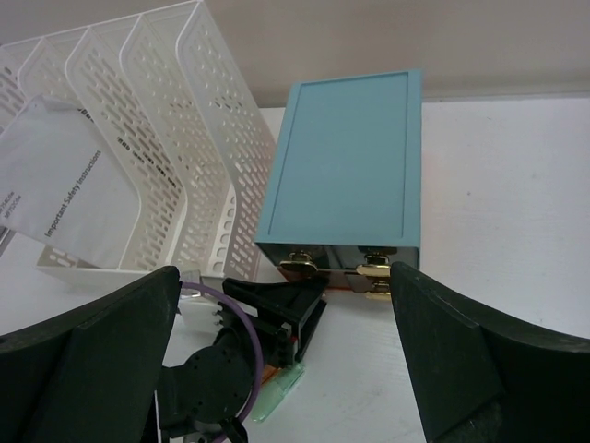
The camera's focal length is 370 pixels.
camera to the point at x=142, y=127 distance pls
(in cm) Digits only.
52.7
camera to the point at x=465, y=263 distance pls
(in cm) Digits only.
44.6
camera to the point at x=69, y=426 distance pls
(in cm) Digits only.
7.8
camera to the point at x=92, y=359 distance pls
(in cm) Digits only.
8.6
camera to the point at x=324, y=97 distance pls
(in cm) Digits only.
44.4
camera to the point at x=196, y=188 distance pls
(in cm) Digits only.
52.2
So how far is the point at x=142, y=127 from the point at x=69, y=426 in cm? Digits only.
51.6
